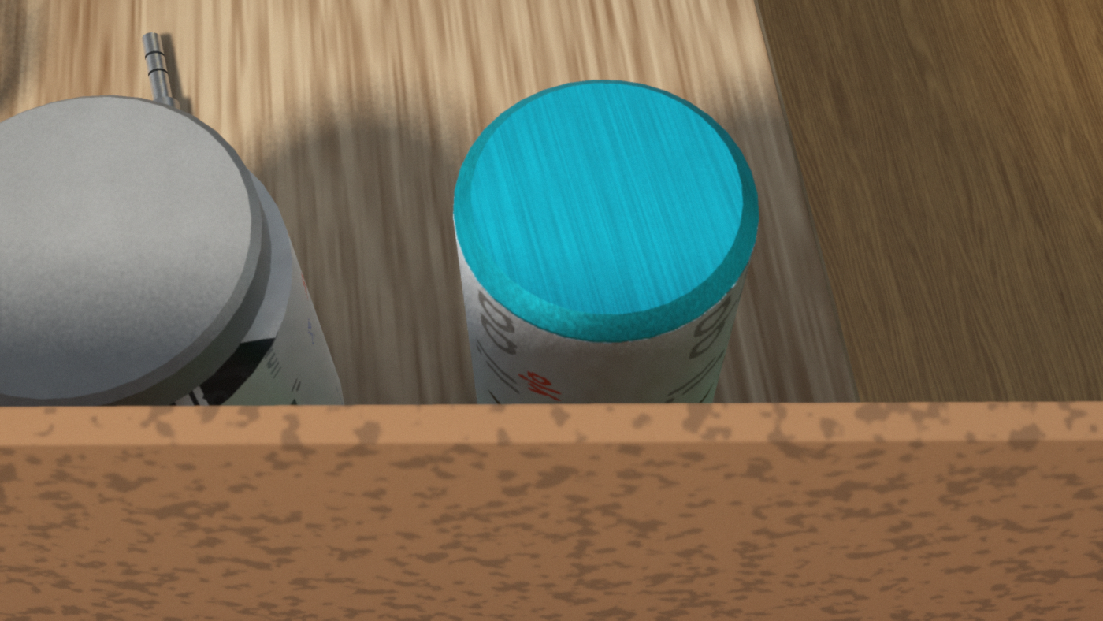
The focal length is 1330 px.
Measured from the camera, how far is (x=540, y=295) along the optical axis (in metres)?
0.272

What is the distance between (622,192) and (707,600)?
100mm

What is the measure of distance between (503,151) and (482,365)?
0.058 meters

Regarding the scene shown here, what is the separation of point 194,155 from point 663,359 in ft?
0.375

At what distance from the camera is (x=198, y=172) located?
0.970 ft

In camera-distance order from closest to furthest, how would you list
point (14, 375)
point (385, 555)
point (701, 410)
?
point (701, 410)
point (385, 555)
point (14, 375)

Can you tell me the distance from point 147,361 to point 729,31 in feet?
0.839

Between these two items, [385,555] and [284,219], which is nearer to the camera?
[385,555]

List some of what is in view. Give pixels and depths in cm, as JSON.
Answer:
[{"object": "jar", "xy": [146, 267], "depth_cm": 28.5}]

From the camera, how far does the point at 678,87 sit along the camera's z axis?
0.446 meters

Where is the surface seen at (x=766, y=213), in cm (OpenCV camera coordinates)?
(6.8, -3.1, 42.3)

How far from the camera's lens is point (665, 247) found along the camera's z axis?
277 millimetres

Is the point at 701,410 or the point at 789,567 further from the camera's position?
the point at 789,567

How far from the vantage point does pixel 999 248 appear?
4.022 feet

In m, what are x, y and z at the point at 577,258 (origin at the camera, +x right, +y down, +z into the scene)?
(0.005, -0.011, 0.276)

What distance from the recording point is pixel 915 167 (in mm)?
1266

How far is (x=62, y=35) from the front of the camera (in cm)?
45.6

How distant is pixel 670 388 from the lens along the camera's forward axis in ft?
0.993
